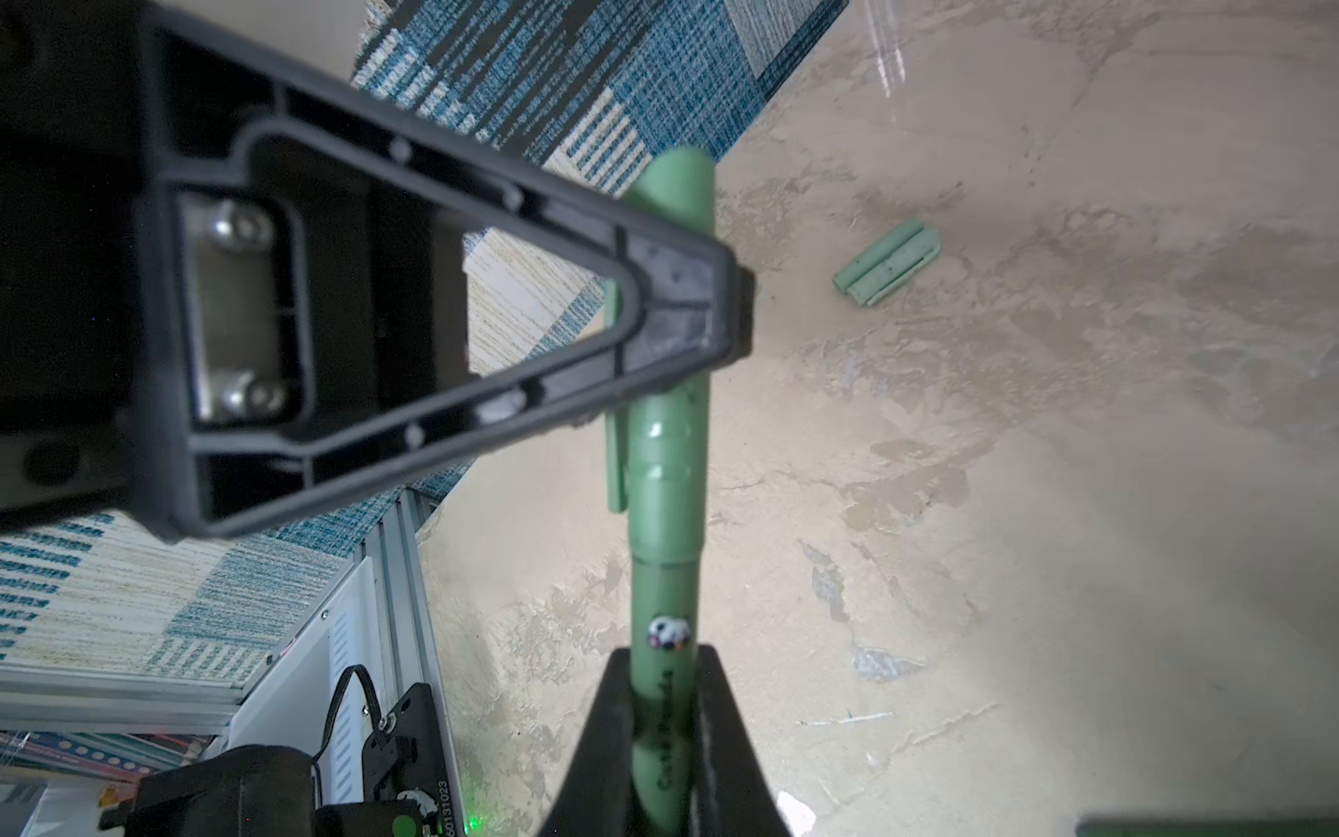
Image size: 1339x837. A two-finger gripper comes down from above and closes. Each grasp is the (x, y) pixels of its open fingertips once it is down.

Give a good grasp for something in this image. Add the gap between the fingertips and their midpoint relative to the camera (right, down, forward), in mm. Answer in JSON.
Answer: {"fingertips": [[838, 321], [944, 213]], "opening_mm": 86, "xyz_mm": [141, -84, 292]}

